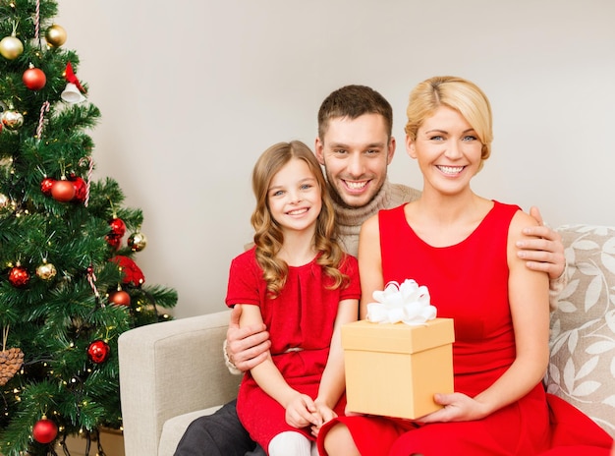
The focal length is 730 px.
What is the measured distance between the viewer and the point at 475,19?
8.80 ft

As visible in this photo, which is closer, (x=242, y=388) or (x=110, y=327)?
(x=242, y=388)

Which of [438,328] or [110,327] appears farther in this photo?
[110,327]

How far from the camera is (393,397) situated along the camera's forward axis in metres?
1.54

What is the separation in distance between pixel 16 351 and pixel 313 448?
1.43 m

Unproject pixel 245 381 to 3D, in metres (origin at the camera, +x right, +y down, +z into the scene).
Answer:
(-0.18, 0.44, 2.08)

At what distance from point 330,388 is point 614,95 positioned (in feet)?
4.53

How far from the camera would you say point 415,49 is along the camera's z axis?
2848mm

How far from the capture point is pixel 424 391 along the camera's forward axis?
1.53m

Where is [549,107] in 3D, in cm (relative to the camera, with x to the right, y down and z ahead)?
(84, -42, 256)

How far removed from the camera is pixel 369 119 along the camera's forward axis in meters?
2.23

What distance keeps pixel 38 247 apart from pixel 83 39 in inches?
58.7

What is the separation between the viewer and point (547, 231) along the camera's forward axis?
5.91 feet

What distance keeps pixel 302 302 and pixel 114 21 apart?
2.25 m

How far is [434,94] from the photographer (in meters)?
1.82

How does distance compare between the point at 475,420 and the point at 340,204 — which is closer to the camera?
the point at 475,420

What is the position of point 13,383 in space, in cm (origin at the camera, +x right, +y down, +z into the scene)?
(-113, 60, 283)

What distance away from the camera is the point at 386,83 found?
2.94 metres

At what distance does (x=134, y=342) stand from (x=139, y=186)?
5.24 ft

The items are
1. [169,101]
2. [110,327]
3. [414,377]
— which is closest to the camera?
[414,377]

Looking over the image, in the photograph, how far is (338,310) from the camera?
2.08 metres

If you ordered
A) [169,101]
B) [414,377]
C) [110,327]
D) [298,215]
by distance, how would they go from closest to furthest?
[414,377], [298,215], [110,327], [169,101]

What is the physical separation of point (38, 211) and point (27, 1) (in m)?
0.82
